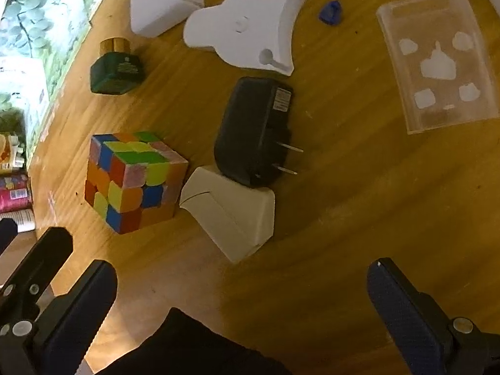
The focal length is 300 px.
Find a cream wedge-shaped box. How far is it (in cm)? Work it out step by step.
Pixel: (233, 213)
Opposite edges: (197, 167), (265, 242)
Size in pixels = √((265 - 197)² + (242 - 167)²) = 101 px
True size ≈ 6.1 cm
Depth = focal length × true size / size in pixels = 300 × 6.1 / 101 = 18.1 cm
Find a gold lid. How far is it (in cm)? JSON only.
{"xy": [114, 46], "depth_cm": 22.3}
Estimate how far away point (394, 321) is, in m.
0.08
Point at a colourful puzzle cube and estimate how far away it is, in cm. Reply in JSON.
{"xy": [133, 182], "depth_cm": 18.5}
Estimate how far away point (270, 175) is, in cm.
16.9
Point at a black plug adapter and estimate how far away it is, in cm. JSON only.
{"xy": [256, 132], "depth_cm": 15.6}
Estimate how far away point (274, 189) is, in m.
0.18
